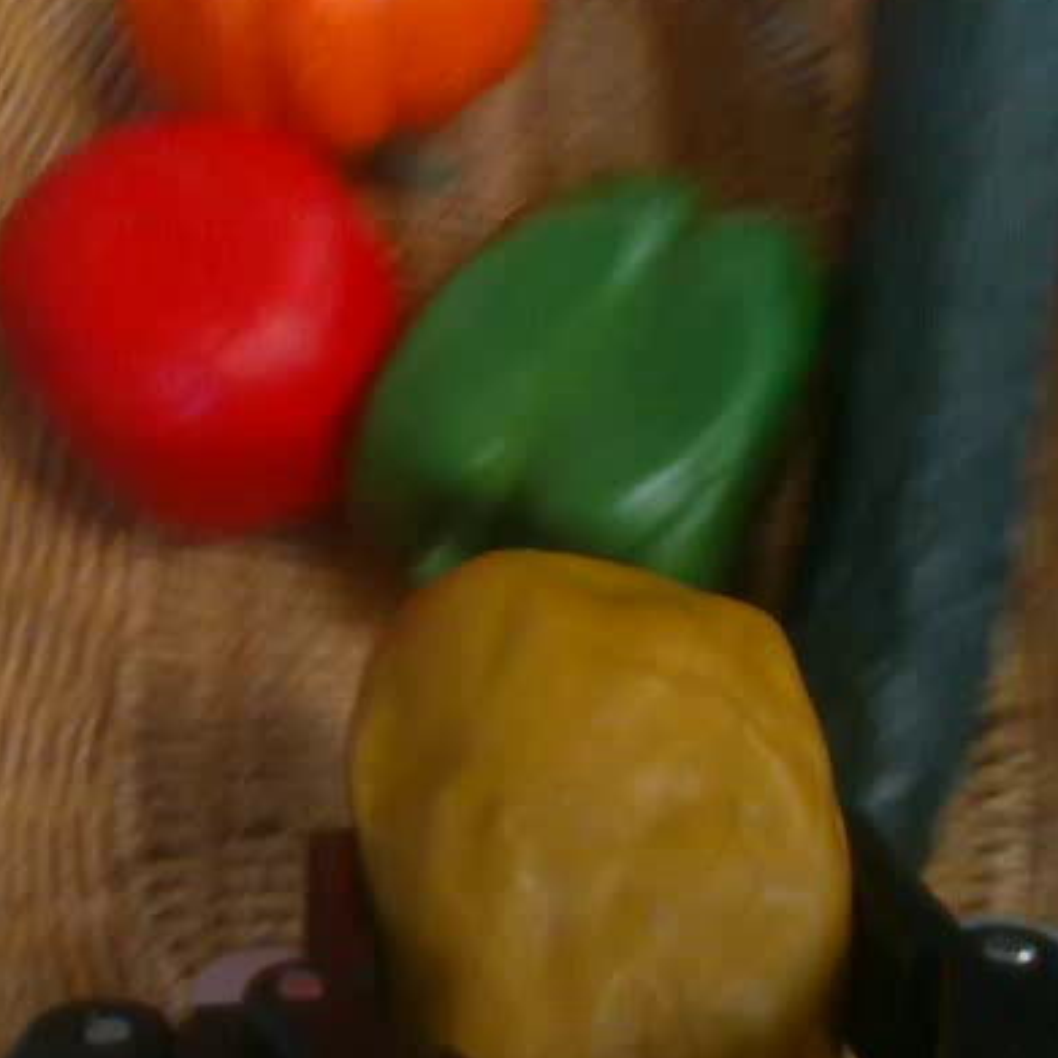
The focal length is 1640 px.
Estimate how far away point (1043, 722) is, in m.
0.30
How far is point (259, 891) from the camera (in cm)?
30.7
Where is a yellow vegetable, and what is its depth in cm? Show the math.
Location: (606, 850)
Edges: (366, 860), (848, 851)
Apparent span = √((848 - 366)² + (860 - 851)²) = 482 px
Physical span ≈ 4.7 cm
Depth = focal length · physical span / apparent span = 1640 · 4.7 / 482 = 16.0 cm
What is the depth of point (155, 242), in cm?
28.9
